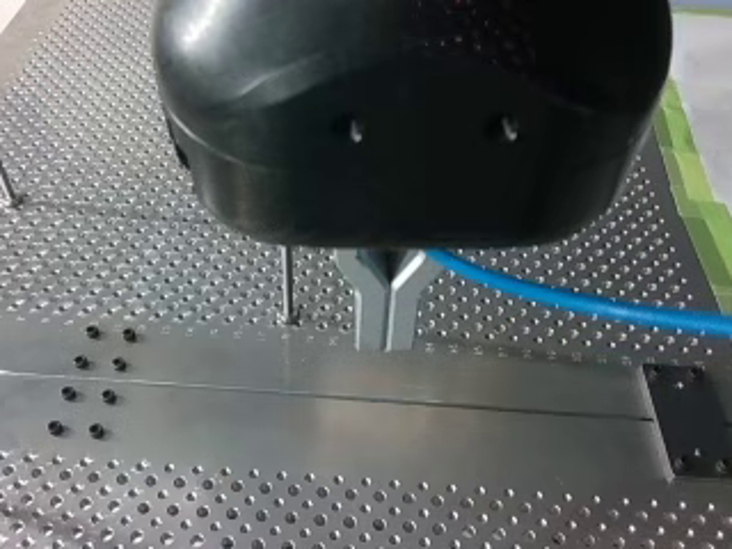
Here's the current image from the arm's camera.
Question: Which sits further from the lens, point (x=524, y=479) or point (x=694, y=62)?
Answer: Point (x=694, y=62).

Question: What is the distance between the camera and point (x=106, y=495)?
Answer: 46.7 cm.

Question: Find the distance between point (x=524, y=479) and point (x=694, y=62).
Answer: 67.9 cm.

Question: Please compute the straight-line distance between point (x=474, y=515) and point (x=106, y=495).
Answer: 25.3 cm.

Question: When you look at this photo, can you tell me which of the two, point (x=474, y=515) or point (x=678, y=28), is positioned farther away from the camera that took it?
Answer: Point (x=678, y=28).

